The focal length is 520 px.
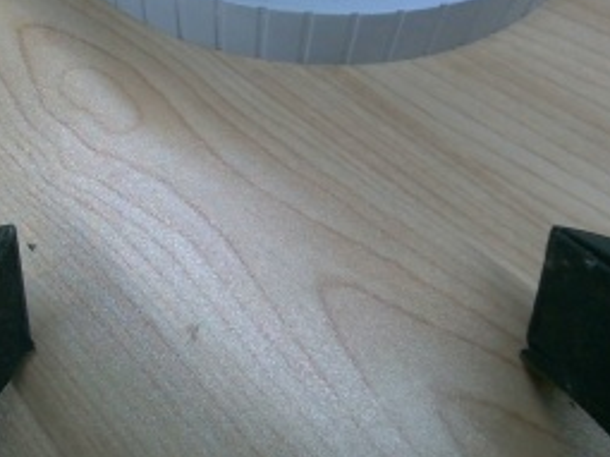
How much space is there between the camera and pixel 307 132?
0.383 feet

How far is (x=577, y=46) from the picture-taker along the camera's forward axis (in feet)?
0.45

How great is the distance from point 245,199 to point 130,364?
4.0 cm

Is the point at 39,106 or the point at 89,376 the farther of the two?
the point at 39,106

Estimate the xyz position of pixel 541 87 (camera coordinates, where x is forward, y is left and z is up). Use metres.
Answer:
(0.130, -0.055, 0.033)

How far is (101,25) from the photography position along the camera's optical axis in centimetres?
12.4

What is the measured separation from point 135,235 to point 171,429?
0.04 meters

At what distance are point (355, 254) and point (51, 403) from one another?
0.205 ft

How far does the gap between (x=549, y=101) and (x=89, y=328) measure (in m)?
0.11

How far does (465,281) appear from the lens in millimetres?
106

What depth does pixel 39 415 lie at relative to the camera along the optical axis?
0.279 ft

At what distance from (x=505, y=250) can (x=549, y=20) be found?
0.07m

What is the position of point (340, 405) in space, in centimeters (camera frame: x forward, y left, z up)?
(9.3, -0.6, -3.1)

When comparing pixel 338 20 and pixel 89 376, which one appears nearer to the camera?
pixel 89 376

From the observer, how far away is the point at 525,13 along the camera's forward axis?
138 millimetres

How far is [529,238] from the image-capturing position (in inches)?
4.41

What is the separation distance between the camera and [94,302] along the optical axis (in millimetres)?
95

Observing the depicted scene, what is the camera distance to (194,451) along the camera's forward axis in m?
0.09

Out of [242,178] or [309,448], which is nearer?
[309,448]

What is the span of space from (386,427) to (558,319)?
0.03 metres

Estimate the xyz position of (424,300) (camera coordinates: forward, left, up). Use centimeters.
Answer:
(10.3, -2.2, -1.4)
